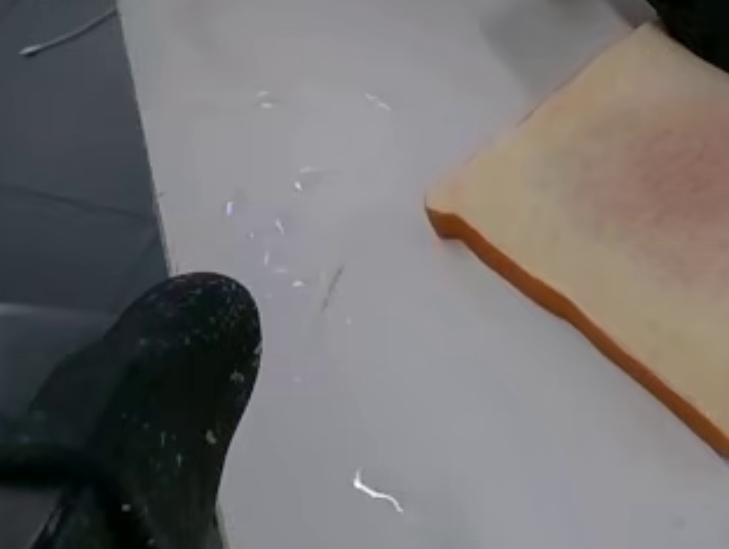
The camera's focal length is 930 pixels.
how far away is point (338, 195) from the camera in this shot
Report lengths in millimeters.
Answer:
280 mm from the camera.
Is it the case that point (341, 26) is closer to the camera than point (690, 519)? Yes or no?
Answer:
no
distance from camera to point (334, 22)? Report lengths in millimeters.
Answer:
The camera is 320 mm from point (334, 22).
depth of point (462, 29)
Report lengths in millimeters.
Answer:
That's 308 mm.
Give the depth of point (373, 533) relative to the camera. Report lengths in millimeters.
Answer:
About 223 mm from the camera.
